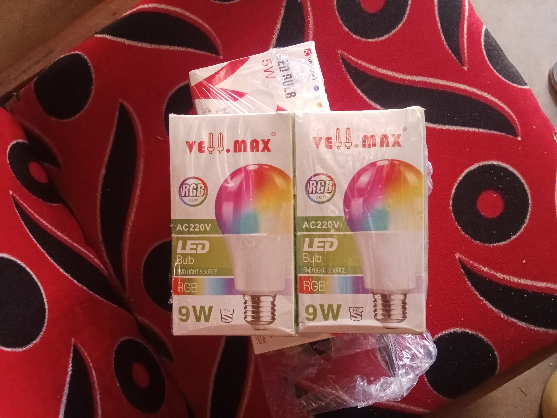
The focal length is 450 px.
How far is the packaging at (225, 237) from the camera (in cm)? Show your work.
Edge pixels: (229, 115), (233, 335)
Physical size ~ 12.8 cm
Size in the image = sqrt((233 - 229)**2 + (335 - 115)**2) = 220 px
Distance from the camera = focal length * physical size / size in the image = 450 * 12.8 / 220 = 26.2 cm
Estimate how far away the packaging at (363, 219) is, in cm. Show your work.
Edge pixels: (361, 111), (361, 332)
Physical size ~ 12.7 cm
Size in the image = 332 - 111 = 221 px
Distance from the camera = focal length * physical size / size in the image = 450 * 12.7 / 221 = 25.9 cm
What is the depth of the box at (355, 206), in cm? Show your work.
Edge pixels: (362, 111), (362, 332)
Physical size ~ 12.7 cm
Size in the image = 332 - 111 = 221 px
Distance from the camera = focal length * physical size / size in the image = 450 * 12.7 / 221 = 25.9 cm
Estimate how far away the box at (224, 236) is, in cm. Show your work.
Edge pixels: (231, 114), (233, 335)
Physical size ~ 12.9 cm
Size in the image = sqrt((233 - 231)**2 + (335 - 114)**2) = 221 px
Distance from the camera = focal length * physical size / size in the image = 450 * 12.9 / 221 = 26.3 cm
